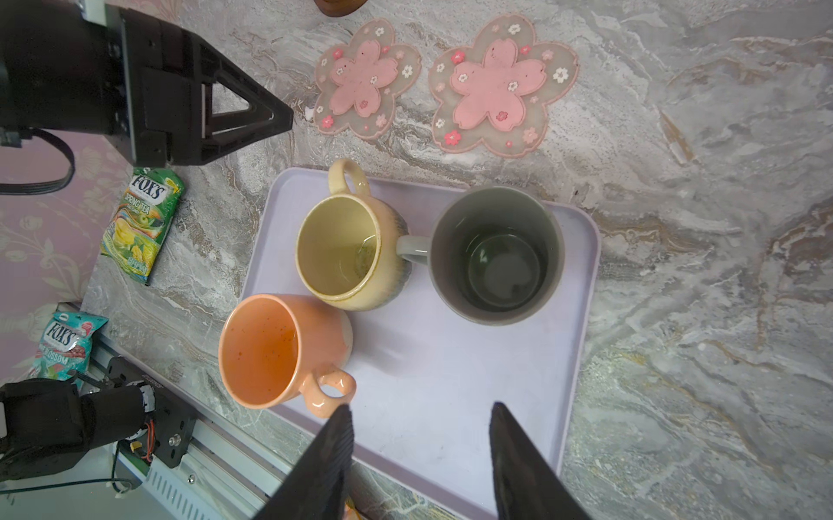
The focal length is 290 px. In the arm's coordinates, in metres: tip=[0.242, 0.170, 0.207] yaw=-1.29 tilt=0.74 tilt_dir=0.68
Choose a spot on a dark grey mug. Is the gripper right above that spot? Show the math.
Dark grey mug: pixel (493, 250)
Spot straight below the gripper: (485, 351)
Offset right in the image: about 0.013 m
Offset up in the image: about 0.089 m
Image right, in the arm's axes = (cos(yaw), sin(yaw)) = (cos(-1.29), sin(-1.29)) = (0.277, -0.961)
Image up, in the arm's axes = (-sin(yaw), cos(yaw)) = (0.961, 0.277)
Move = offset right * image right + offset up * image up = 0.013 * (0.277, -0.961) + 0.089 * (0.961, 0.277) = (0.089, 0.012) m
New position = tip + move = (0.242, 0.170) + (0.089, 0.012) = (0.331, 0.182) m
Distance to move = sqrt(0.089^2 + 0.012^2) = 0.090 m
Lined up (within 0.02 m)? 0.090 >= 0.02, so no
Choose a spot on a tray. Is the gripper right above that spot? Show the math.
Tray: pixel (432, 365)
Spot straight below the gripper: (485, 351)
Offset right in the image: about -0.052 m
Offset up in the image: about -0.014 m
Image right, in the arm's axes = (cos(yaw), sin(yaw)) = (cos(-1.29), sin(-1.29)) = (0.277, -0.961)
Image up, in the arm's axes = (-sin(yaw), cos(yaw)) = (0.961, 0.277)
Move = offset right * image right + offset up * image up = -0.052 * (0.277, -0.961) + (-0.014) * (0.961, 0.277) = (-0.028, 0.046) m
New position = tip + move = (0.242, 0.170) + (-0.028, 0.046) = (0.214, 0.216) m
Distance to move = sqrt((-0.028)^2 + 0.046^2) = 0.054 m
Lined up (within 0.02 m)? 0.054 >= 0.02, so no
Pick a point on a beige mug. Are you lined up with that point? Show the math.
Beige mug: pixel (354, 271)
Spot straight below the gripper: (485, 351)
Offset right in the image: about -0.129 m
Offset up in the image: about 0.075 m
Image right, in the arm's axes = (cos(yaw), sin(yaw)) = (cos(-1.29), sin(-1.29)) = (0.277, -0.961)
Image up, in the arm's axes = (-sin(yaw), cos(yaw)) = (0.961, 0.277)
Move = offset right * image right + offset up * image up = -0.129 * (0.277, -0.961) + 0.075 * (0.961, 0.277) = (0.036, 0.145) m
New position = tip + move = (0.242, 0.170) + (0.036, 0.145) = (0.278, 0.315) m
Distance to move = sqrt(0.036^2 + 0.145^2) = 0.149 m
Lined up (within 0.02 m)? 0.149 >= 0.02, so no
